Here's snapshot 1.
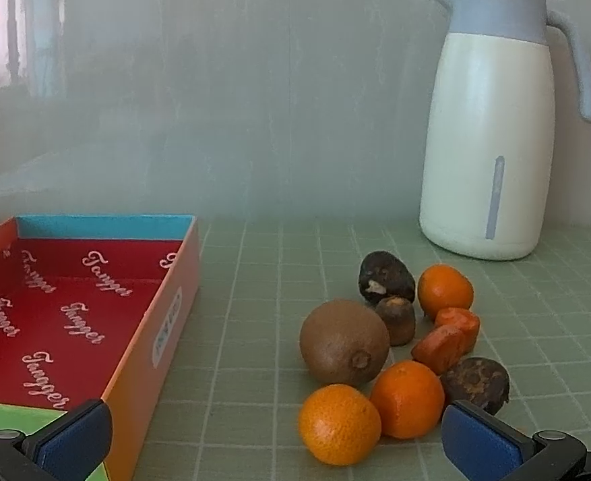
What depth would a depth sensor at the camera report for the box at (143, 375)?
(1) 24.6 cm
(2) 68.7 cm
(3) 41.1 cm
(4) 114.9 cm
1
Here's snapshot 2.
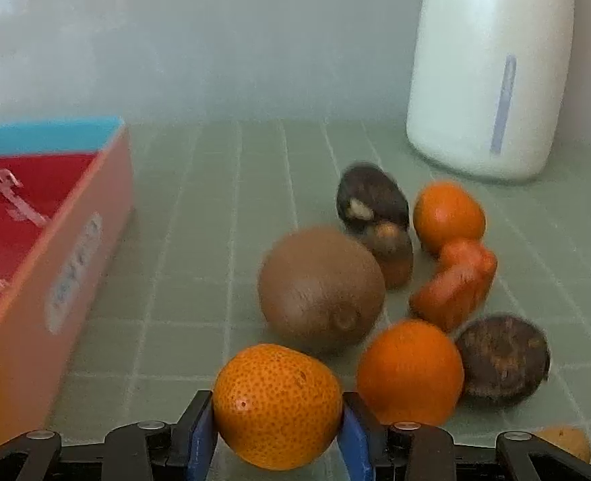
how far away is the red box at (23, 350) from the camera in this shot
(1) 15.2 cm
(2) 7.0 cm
1
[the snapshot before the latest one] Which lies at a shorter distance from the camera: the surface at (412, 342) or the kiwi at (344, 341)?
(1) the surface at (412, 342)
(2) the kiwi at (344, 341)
2
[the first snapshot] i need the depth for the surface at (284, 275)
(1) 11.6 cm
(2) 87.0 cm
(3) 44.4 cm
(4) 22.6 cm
3
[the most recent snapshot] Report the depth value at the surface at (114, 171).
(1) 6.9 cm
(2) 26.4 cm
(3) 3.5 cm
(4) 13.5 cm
2
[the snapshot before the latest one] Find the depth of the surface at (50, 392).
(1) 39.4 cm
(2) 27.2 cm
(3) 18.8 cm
2
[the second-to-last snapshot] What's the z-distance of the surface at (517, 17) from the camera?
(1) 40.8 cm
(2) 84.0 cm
1
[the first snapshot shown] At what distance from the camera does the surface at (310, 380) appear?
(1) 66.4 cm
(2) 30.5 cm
2
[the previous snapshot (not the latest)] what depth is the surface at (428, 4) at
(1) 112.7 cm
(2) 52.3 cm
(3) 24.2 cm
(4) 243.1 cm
2
